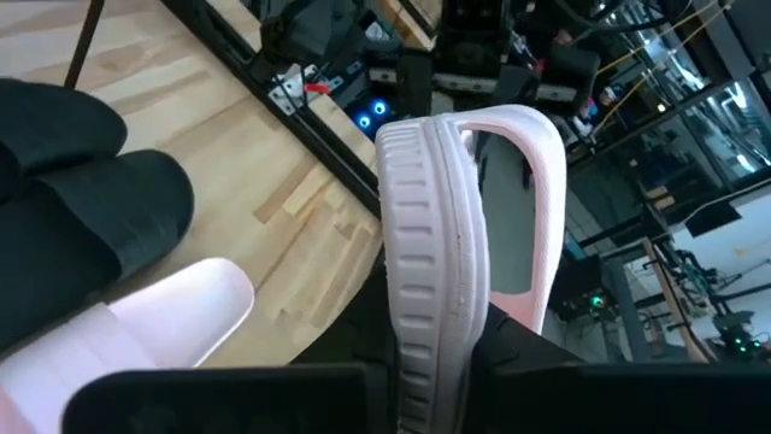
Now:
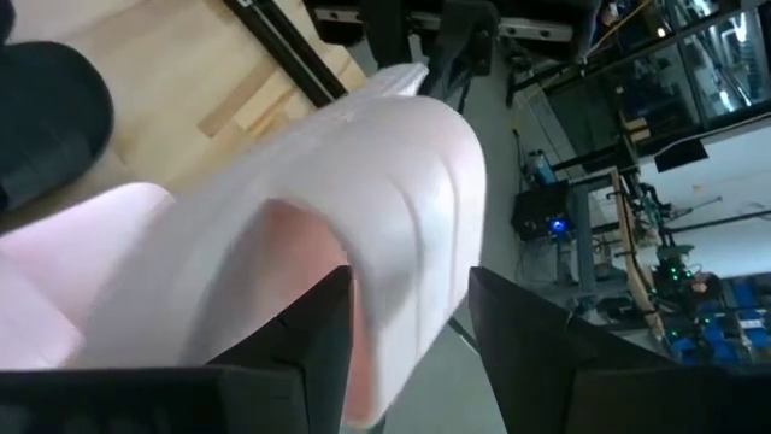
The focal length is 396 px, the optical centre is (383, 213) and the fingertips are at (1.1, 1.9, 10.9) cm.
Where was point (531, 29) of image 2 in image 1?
[544, 91]
